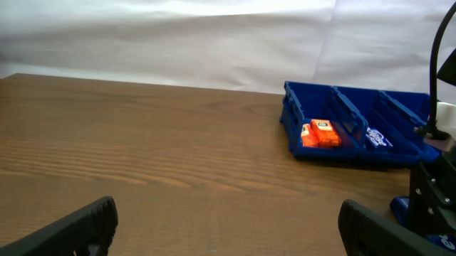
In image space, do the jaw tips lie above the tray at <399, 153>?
no
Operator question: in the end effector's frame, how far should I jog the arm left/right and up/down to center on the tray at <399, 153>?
right: 28.8 centimetres; down: 14.2 centimetres
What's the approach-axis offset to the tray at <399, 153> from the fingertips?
28.3 centimetres
